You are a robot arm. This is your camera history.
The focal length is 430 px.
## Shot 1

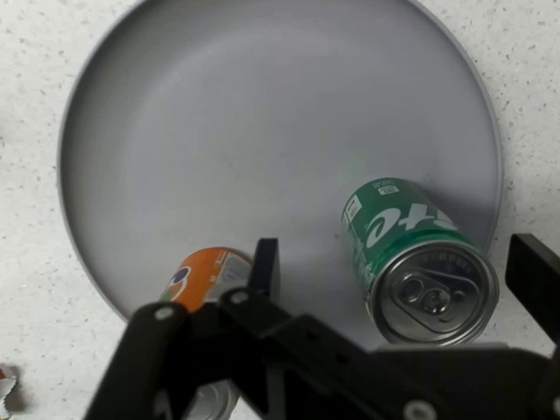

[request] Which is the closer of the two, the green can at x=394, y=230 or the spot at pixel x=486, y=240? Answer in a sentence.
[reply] Checking the green can at x=394, y=230 against the spot at pixel x=486, y=240, the one with less depth is the green can at x=394, y=230.
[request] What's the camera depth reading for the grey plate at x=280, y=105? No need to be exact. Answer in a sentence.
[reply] The grey plate at x=280, y=105 appears at a camera distance of 253 millimeters.
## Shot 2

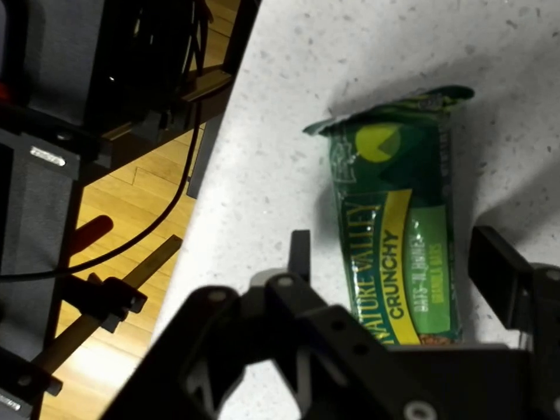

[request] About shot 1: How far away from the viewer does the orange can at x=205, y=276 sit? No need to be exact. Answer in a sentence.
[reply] The depth at the orange can at x=205, y=276 is 242 millimeters.
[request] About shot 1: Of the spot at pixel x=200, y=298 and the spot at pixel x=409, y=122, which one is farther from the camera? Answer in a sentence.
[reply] Between the spot at pixel x=409, y=122 and the spot at pixel x=200, y=298, the greater distance from the camera belongs to the spot at pixel x=409, y=122.
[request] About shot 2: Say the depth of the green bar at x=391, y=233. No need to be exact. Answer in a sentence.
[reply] The range from the camera to the green bar at x=391, y=233 is 149 millimeters.
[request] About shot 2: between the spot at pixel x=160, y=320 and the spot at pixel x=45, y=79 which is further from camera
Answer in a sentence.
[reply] Measured from the camera, the farther of the spot at pixel x=160, y=320 and the spot at pixel x=45, y=79 is the spot at pixel x=45, y=79.
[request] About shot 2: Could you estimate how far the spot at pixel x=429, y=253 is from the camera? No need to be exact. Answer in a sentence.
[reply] The camera's distance to the spot at pixel x=429, y=253 comes out to 150 millimeters.
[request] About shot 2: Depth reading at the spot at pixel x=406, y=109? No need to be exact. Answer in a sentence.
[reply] The spot at pixel x=406, y=109 is at a depth of 144 millimeters.
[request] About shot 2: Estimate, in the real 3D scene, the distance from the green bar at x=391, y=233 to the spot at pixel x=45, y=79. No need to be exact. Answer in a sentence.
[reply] In the real scene, the green bar at x=391, y=233 and the spot at pixel x=45, y=79 are separated by 235 millimeters, point to point.
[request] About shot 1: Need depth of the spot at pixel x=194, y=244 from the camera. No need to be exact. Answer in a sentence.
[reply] The distance from the camera to the spot at pixel x=194, y=244 is 281 millimeters.
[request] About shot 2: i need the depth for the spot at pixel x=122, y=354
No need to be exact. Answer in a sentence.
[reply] Seen from the camera, the spot at pixel x=122, y=354 lies at a depth of 1500 millimeters.
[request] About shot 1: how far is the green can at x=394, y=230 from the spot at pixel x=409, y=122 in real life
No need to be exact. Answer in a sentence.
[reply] The estimated distance from the green can at x=394, y=230 to the spot at pixel x=409, y=122 is 92 millimeters.
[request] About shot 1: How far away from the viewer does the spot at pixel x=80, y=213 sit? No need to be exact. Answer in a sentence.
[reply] The depth at the spot at pixel x=80, y=213 is 275 millimeters.
